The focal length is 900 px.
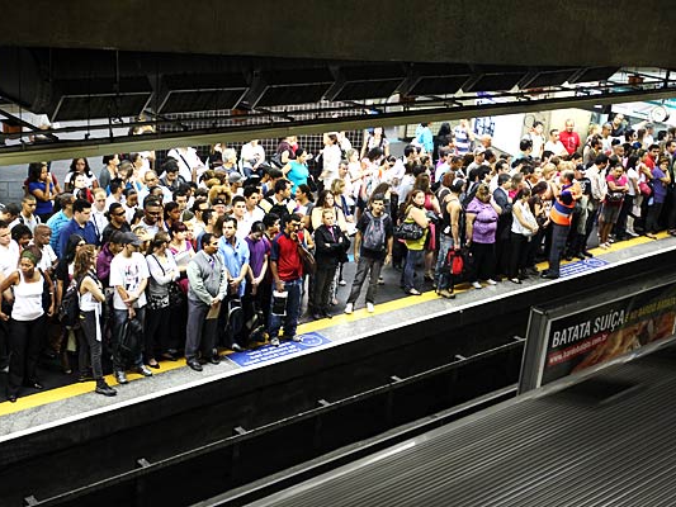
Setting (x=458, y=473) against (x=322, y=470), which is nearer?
(x=458, y=473)

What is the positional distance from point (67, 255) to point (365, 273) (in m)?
3.78

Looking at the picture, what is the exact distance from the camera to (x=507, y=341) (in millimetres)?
12132

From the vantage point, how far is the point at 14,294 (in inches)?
322

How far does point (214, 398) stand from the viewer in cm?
921

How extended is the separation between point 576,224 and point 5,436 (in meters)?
9.08

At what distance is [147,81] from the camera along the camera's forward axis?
20.8 ft

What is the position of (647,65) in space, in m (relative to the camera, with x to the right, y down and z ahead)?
(2.90, -1.77, 8.50)

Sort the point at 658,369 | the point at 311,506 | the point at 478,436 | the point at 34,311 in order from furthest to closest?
the point at 34,311 > the point at 658,369 > the point at 478,436 > the point at 311,506

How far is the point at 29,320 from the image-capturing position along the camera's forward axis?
8229 millimetres

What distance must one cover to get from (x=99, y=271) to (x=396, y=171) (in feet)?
19.0

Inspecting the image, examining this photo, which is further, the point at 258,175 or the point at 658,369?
the point at 258,175

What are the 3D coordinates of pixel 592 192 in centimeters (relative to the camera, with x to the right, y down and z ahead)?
(386, -93, 1372)

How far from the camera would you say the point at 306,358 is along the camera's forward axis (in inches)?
388

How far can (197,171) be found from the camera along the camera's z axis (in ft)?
41.2

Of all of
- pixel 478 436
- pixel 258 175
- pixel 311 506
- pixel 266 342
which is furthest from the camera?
pixel 258 175

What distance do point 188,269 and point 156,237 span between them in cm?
47

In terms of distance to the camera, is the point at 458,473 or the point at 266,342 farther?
the point at 266,342

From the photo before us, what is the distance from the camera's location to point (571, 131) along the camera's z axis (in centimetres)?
1728

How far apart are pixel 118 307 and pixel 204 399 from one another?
133 cm

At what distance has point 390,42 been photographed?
637cm

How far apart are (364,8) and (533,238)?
7.29m

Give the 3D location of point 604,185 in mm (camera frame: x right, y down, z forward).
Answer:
(4066, -1036, 13838)
